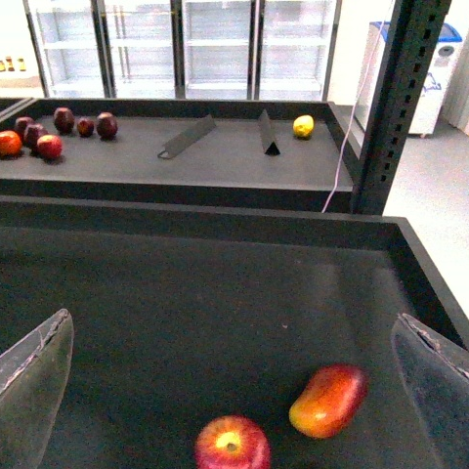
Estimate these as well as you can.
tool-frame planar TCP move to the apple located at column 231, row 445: Right by 0.024 metres; down by 0.321 metres
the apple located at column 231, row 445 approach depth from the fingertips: 0.167 metres
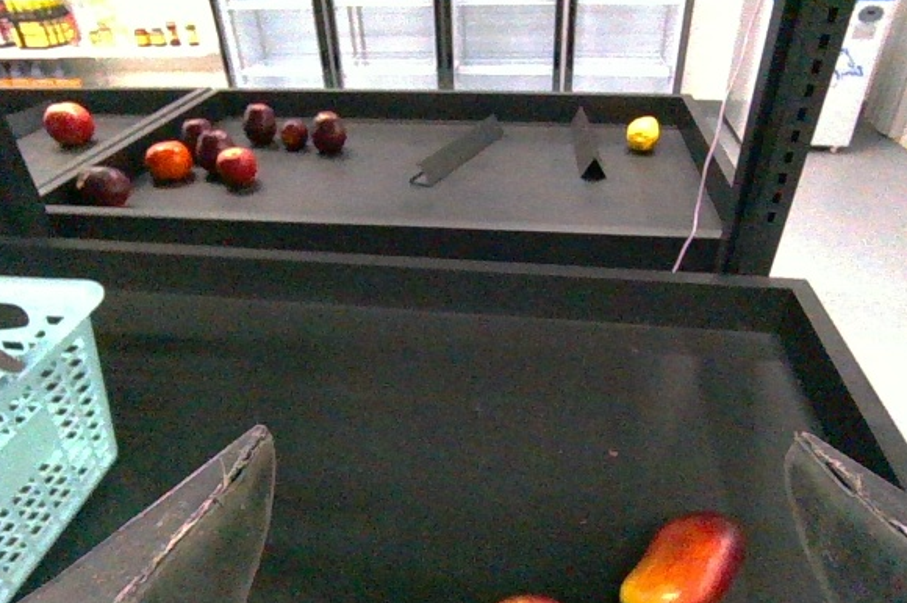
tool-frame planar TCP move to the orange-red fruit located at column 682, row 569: Right by 0.142 metres; down by 0.324 metres
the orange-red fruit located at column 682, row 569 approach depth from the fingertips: 0.226 metres
